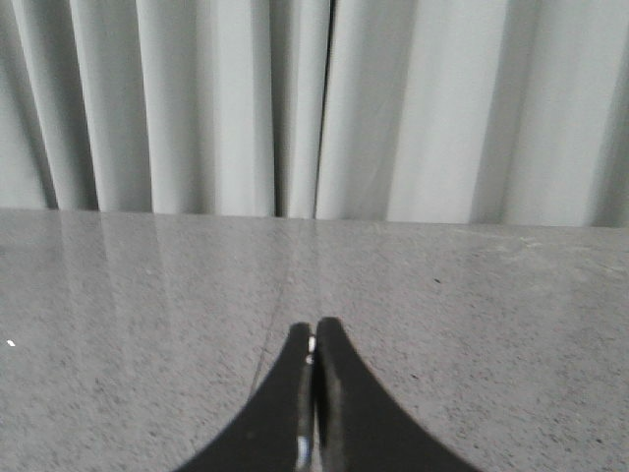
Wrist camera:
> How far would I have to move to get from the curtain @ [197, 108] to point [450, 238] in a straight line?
40.2 centimetres
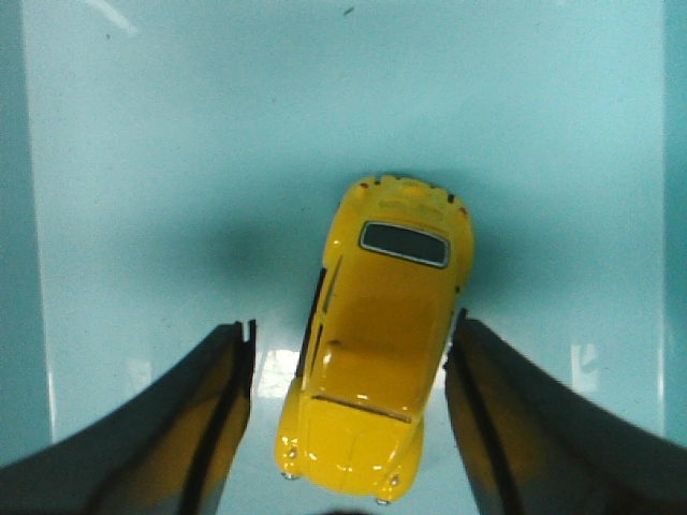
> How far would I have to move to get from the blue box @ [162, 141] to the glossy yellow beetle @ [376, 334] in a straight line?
10.3 centimetres
